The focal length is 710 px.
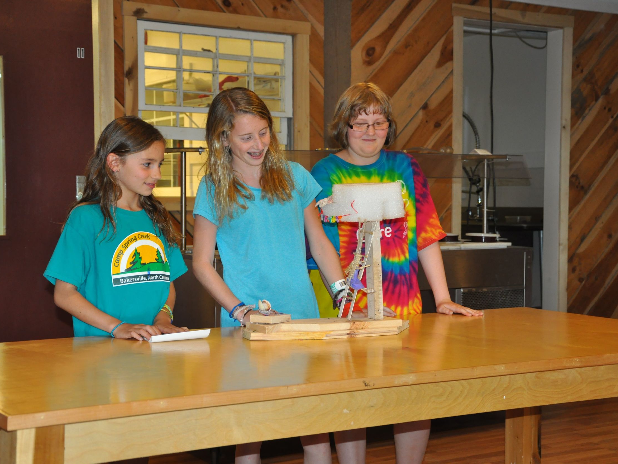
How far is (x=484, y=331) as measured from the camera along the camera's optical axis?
1.68 m

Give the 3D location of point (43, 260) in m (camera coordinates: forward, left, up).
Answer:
(3.52, 1.31, -0.14)

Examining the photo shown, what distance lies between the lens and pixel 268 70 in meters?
4.08

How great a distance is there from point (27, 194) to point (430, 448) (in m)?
2.22

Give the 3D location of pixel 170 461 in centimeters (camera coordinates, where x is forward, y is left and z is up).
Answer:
(268, 52, -86)

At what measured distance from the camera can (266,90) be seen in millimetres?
4080

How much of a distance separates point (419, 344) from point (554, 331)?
0.40 meters

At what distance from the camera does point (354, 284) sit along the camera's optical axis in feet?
5.53

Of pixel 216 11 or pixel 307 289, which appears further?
pixel 216 11

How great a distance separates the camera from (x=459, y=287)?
347cm

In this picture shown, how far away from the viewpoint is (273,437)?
3.75 ft

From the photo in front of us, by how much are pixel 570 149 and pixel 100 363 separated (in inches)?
170

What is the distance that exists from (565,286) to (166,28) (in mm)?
3147

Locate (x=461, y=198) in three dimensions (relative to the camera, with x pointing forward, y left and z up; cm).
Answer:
(493, -105, 23)

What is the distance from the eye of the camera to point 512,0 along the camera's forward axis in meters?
4.67

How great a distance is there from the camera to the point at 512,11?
469cm

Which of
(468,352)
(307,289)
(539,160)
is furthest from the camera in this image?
(539,160)

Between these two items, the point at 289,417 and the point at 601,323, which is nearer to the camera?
the point at 289,417

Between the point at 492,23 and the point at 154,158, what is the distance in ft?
11.2

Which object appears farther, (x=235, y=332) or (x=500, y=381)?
(x=235, y=332)

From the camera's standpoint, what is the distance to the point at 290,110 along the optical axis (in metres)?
4.07

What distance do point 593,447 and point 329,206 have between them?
1.84 m

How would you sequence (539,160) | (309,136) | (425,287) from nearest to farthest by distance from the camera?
(425,287) → (309,136) → (539,160)
